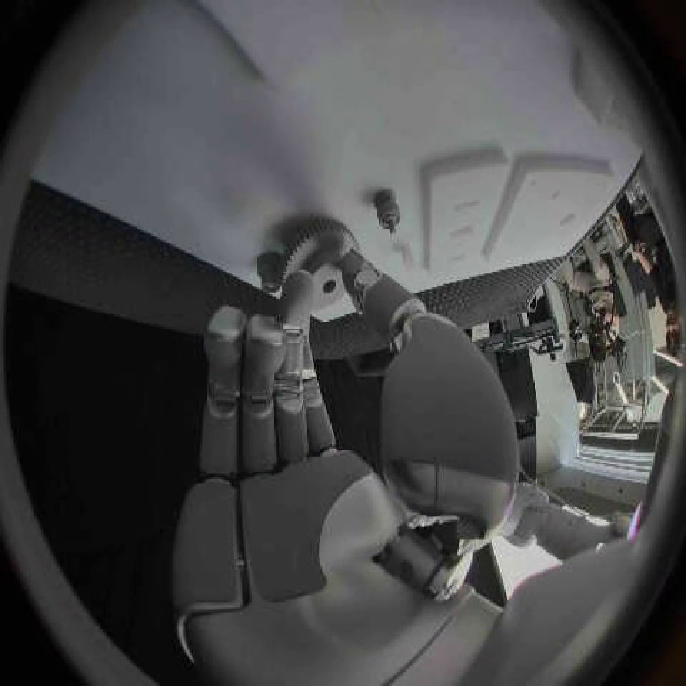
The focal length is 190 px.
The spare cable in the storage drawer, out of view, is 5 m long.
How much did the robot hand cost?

I can't tell its price from the photo.

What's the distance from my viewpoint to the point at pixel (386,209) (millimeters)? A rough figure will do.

About 96 mm

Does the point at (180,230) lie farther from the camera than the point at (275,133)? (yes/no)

Yes

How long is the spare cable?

5 m

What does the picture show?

A wrist camera's fisheye view shows a grey robotic hand pinching a toothed gear at a pale work surface, with a cluttered room at the right.

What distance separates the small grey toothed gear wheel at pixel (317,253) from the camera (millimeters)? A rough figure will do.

About 121 mm

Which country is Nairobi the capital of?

Nairobi is the capital of Kenya.

